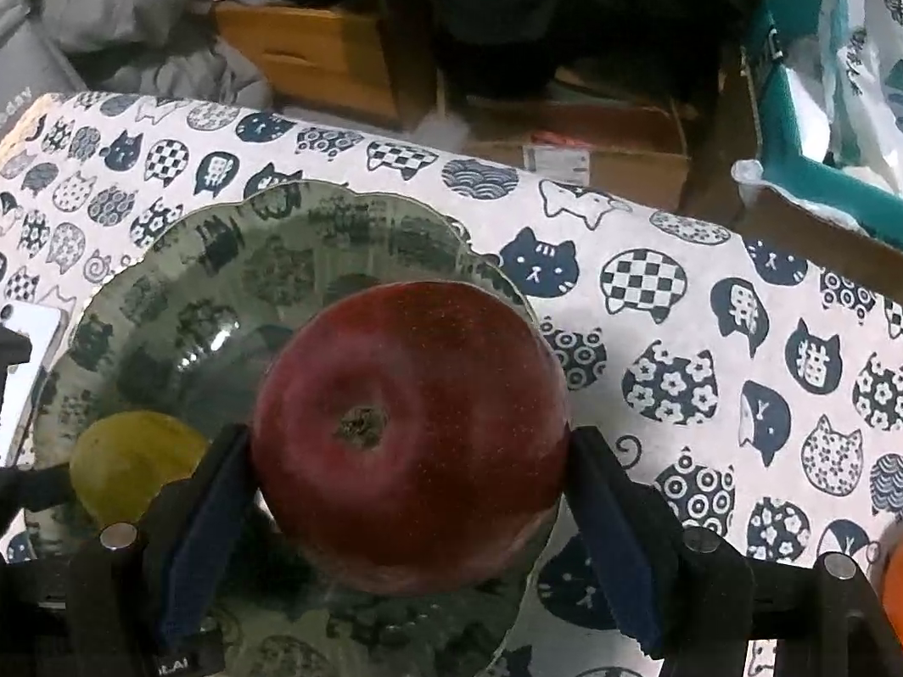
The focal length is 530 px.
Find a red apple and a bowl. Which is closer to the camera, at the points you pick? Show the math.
Red apple: at (411, 423), depth ≈ 8.7 cm
Bowl: at (326, 664), depth ≈ 17.9 cm
Compare the depths: 8.7 < 17.9
Closer: red apple
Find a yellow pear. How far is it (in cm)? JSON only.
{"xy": [127, 454], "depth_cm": 18.1}
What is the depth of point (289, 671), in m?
0.18
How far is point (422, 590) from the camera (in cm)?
9.5
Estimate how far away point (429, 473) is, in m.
0.09
